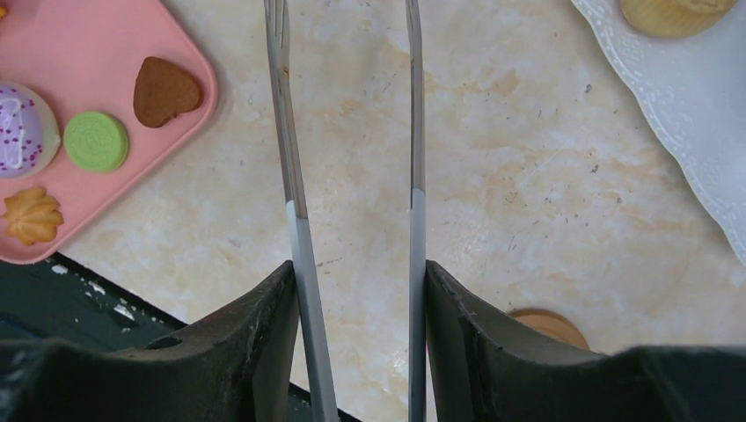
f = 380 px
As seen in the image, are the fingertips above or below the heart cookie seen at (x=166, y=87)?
below
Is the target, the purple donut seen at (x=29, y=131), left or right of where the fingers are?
left
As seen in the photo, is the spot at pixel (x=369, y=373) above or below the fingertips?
below
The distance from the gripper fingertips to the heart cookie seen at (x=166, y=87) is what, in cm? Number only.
21.3
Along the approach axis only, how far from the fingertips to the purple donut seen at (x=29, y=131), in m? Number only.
0.127
